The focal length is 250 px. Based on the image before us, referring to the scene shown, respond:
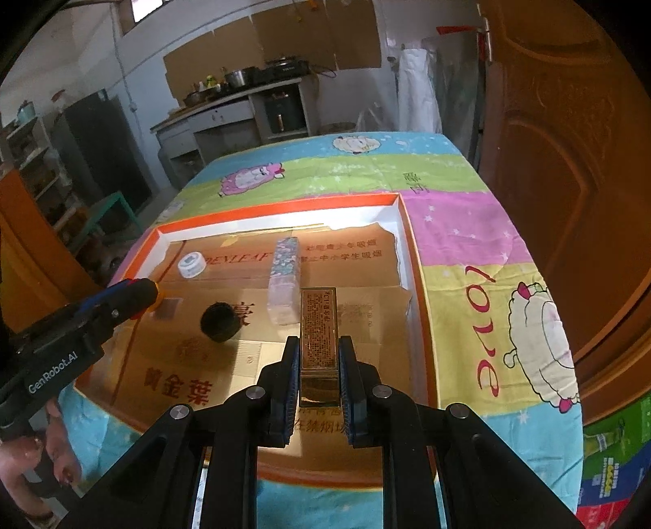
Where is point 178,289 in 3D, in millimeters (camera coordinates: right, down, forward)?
(-144, 11, 227)

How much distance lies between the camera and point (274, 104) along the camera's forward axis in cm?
132.2

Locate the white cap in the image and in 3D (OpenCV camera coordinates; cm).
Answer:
(190, 263), at (-13.4, -1.5, 23.4)

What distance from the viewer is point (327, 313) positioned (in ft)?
0.399

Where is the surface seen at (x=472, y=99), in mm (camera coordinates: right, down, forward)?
(740, -873, 817)

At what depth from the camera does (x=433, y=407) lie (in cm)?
10.7

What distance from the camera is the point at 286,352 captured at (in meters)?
0.104

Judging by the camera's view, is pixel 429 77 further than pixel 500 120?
Yes

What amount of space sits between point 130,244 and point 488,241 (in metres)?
1.999

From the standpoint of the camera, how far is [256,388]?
0.079m

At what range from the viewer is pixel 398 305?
0.177 m

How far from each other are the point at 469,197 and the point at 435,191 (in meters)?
0.045

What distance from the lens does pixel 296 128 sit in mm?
1435

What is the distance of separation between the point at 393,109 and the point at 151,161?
245.2 cm

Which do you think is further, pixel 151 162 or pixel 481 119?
pixel 151 162

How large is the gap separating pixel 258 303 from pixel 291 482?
0.136 m

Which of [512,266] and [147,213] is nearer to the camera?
[512,266]

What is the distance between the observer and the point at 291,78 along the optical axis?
110.8 centimetres
